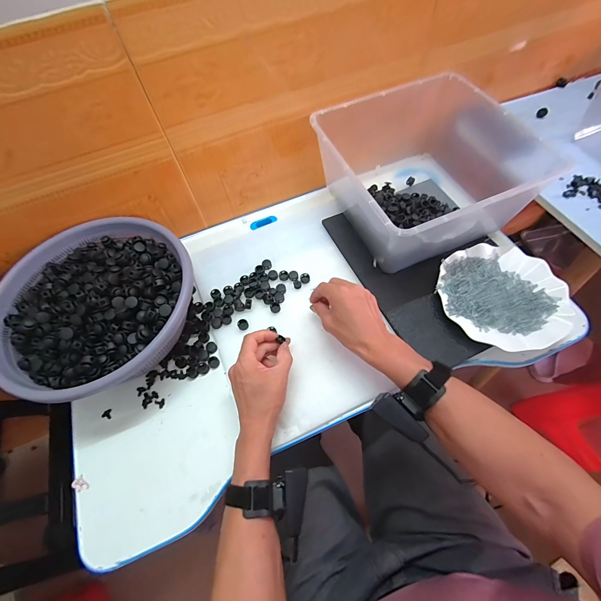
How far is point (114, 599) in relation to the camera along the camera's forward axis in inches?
32.95

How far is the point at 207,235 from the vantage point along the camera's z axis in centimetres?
63.6

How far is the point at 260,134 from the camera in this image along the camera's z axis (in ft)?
1.79

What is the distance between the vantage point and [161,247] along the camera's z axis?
51.6cm

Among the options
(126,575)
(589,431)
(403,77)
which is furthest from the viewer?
(589,431)

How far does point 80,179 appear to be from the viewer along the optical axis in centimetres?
49.0

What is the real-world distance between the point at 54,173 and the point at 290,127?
37.3cm

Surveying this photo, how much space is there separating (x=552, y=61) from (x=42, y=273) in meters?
1.12

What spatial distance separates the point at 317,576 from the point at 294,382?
262 mm

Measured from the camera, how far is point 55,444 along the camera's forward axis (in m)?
0.58

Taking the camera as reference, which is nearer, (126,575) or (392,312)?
(392,312)

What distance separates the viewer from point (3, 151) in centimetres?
41.9

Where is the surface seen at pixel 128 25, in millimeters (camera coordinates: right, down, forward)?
(-201, -321, 370)

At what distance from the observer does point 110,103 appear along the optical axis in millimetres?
422

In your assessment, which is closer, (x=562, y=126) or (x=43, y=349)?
(x=43, y=349)

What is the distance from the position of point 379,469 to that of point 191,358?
0.36 meters

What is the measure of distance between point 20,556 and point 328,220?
1.02m

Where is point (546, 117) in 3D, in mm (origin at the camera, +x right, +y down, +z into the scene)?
(527, -391, 678)

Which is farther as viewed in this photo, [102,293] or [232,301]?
[232,301]

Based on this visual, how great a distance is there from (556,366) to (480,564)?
959 mm

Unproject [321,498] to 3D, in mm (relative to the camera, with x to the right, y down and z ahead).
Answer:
(32, 314, 501)

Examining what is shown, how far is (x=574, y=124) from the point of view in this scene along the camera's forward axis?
63.5 centimetres

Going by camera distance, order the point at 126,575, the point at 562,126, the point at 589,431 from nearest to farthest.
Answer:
the point at 562,126
the point at 126,575
the point at 589,431
